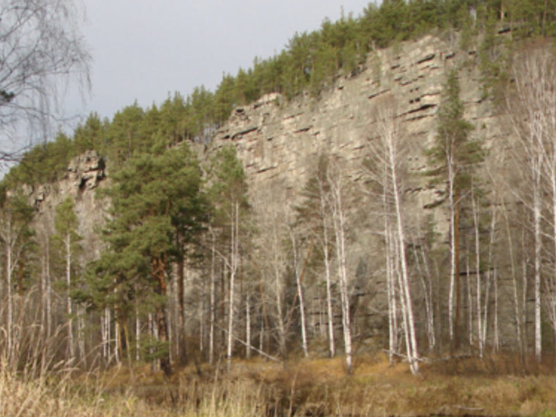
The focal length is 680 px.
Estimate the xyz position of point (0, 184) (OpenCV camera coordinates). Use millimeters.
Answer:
(-5249, -439, 13177)

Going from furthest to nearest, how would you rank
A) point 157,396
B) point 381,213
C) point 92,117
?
point 92,117 → point 381,213 → point 157,396

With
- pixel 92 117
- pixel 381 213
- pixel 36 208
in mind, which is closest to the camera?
pixel 381 213

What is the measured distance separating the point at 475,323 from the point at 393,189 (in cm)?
1434

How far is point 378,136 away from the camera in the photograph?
32446 mm

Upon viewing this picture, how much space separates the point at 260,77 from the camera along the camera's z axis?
2523 inches

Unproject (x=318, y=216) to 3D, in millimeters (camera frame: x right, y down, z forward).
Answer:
(2264, 472, 37150)

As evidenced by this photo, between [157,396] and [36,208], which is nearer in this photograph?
[157,396]

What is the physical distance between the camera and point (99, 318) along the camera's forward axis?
3688 cm

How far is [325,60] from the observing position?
5613 centimetres

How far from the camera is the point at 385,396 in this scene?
21545 millimetres

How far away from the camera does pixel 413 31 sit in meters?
52.2

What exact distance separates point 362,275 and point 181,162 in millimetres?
13744

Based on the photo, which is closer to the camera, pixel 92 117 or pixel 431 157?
pixel 431 157

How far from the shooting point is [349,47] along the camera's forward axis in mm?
54214

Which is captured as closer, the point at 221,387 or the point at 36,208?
the point at 221,387

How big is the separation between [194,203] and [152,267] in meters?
3.45

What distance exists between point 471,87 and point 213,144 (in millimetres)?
27679

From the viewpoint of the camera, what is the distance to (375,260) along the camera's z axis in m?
41.7

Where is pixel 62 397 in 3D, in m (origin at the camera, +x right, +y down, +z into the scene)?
(-1.67, 1.47, 5.24)

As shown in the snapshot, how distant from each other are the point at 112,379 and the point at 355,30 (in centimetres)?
5235

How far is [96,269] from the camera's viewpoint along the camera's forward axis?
2931 centimetres

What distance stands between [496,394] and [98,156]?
2216 inches
